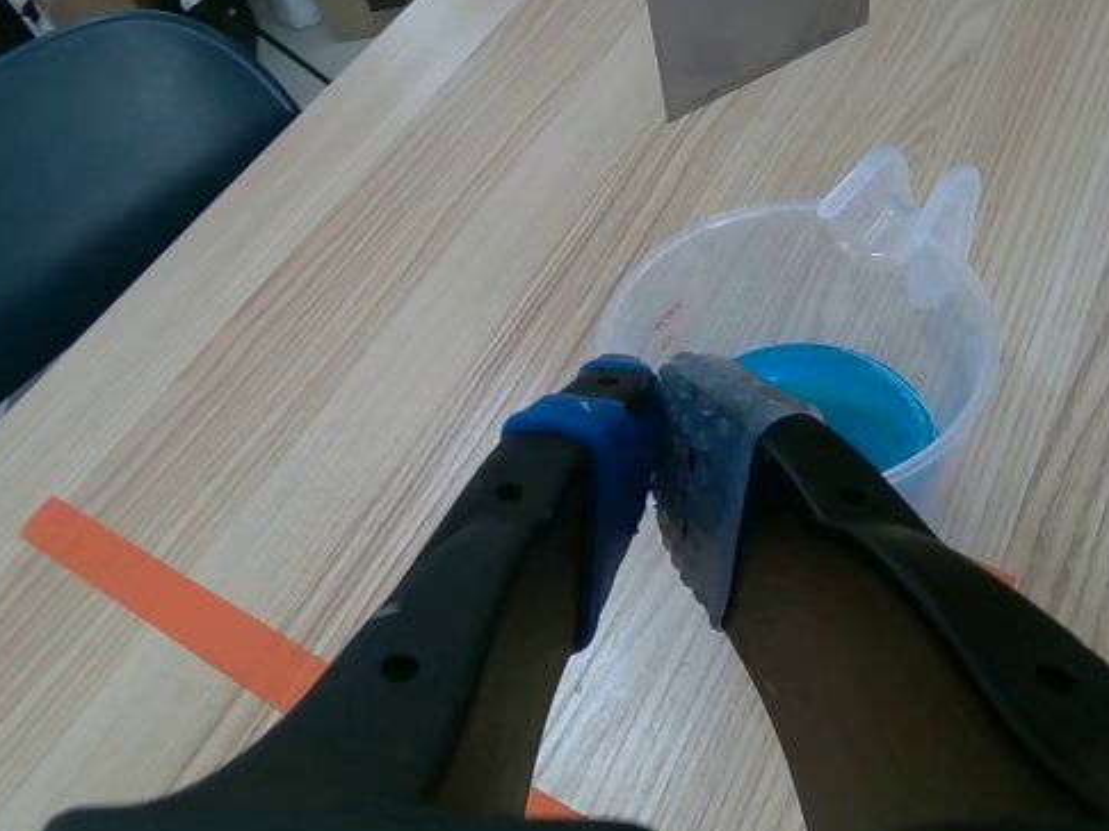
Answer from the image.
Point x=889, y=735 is 169 mm above the table.
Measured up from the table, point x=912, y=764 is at 171 mm.
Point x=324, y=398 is 0 mm above the table.
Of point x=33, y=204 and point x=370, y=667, point x=370, y=667 is higher.
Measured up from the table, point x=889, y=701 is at 171 mm.
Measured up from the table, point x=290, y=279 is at 0 mm.
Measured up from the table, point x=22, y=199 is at 26 mm.
